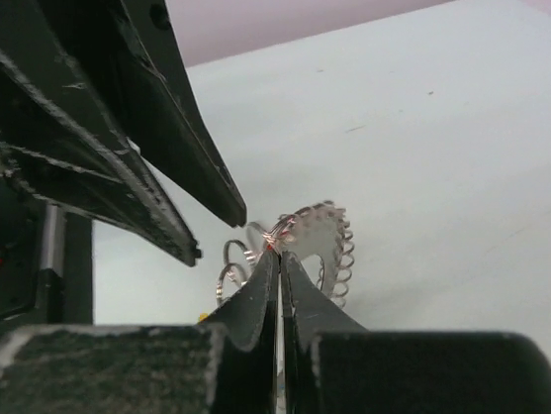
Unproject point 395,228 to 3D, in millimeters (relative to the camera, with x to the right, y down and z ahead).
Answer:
(115, 20, 367)

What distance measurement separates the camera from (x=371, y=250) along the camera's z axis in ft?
1.164

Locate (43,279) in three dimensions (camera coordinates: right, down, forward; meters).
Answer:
(-0.219, 0.069, 0.364)

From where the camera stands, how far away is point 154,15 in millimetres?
142

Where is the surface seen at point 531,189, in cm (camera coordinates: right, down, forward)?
(25.7, -1.7, 38.0)

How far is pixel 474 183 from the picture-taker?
39.3 centimetres

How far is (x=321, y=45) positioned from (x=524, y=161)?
343 mm

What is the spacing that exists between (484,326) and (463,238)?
86 mm

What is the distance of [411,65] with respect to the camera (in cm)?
54.0

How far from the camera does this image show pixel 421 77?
1.706ft

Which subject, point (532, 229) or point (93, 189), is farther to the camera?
point (532, 229)

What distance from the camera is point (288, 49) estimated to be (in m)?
0.603

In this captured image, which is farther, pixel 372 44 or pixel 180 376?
pixel 372 44

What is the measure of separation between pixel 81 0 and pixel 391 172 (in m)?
0.338

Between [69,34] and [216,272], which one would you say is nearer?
[69,34]

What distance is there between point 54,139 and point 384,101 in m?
0.428

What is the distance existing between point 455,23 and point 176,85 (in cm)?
61.1

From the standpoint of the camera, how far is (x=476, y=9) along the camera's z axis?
0.625m

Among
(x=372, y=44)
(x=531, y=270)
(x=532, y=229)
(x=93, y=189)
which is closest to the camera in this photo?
(x=93, y=189)

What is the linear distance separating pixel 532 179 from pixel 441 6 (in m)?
0.399

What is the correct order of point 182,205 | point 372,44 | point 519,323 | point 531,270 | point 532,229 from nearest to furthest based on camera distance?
point 519,323
point 531,270
point 532,229
point 182,205
point 372,44

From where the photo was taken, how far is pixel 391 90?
1.665ft

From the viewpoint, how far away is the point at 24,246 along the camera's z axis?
0.390 metres
